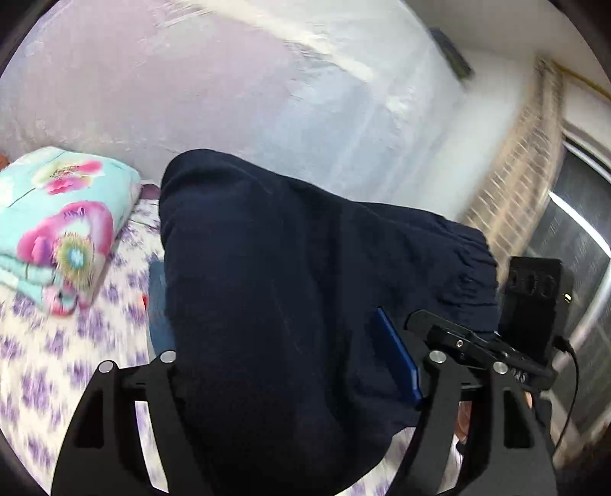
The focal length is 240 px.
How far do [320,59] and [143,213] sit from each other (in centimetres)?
67.9

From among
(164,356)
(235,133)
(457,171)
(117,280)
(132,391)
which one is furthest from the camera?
(457,171)

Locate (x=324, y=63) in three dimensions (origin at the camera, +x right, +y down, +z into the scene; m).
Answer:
(0.063, -0.555, 0.532)

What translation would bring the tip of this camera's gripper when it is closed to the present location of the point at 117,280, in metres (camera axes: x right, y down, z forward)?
(-0.387, 0.025, 0.241)

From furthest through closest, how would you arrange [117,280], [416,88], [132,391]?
1. [416,88]
2. [117,280]
3. [132,391]

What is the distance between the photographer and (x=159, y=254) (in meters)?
0.499

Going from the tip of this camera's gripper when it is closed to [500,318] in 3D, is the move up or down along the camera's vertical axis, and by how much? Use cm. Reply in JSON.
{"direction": "down", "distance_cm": 2.9}

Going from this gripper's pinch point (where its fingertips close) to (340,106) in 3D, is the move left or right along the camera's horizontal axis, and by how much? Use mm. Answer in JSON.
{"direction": "right", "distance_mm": 114}

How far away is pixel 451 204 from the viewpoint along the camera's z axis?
2.928ft

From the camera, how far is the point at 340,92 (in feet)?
1.957

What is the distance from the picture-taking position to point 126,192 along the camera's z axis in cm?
46.7

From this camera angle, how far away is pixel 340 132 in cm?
66.6

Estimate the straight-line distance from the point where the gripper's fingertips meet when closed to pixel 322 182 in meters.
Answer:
0.652

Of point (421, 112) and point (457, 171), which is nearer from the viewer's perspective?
point (421, 112)

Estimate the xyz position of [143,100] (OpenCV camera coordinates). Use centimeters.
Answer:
(-40.5, -38.2, 39.7)

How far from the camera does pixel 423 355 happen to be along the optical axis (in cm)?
7.9

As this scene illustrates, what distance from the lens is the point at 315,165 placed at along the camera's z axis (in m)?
0.687

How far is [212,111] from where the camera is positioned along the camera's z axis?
19.88 inches

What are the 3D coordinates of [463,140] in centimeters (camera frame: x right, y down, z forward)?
(75.5, -52.5, 82.9)

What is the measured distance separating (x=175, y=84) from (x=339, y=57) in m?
0.479

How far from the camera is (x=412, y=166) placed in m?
0.889

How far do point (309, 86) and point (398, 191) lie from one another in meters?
0.580

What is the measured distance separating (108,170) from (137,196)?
0.140 metres

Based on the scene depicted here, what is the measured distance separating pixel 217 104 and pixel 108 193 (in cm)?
35.4

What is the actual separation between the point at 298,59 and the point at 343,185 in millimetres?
445

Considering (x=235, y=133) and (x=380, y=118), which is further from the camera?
(x=380, y=118)

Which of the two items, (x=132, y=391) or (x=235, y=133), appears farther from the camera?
(x=235, y=133)
